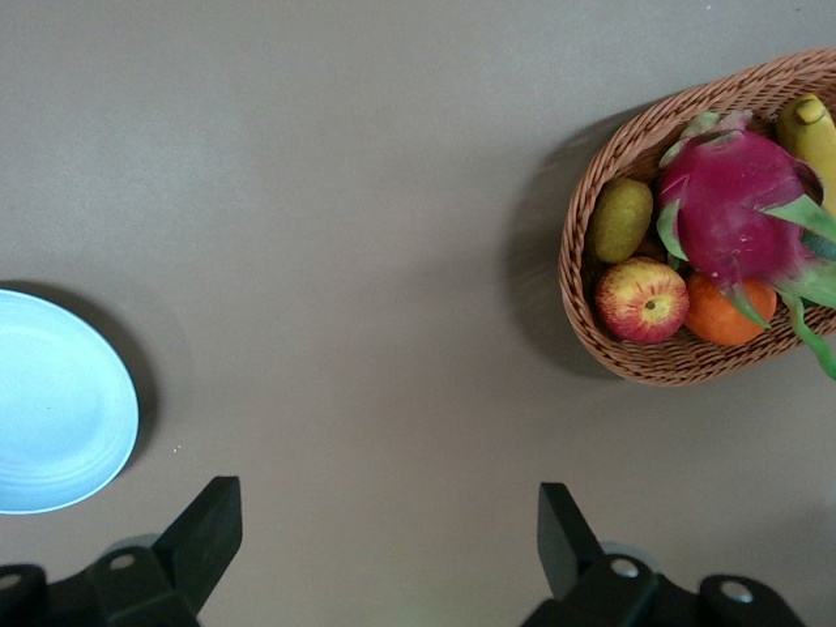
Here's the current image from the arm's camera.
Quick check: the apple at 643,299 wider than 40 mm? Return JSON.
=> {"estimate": true}
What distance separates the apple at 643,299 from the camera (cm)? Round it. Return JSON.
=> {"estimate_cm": 40}
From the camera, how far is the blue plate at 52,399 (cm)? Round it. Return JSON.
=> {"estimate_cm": 43}
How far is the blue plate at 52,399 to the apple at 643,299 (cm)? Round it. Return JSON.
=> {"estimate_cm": 50}
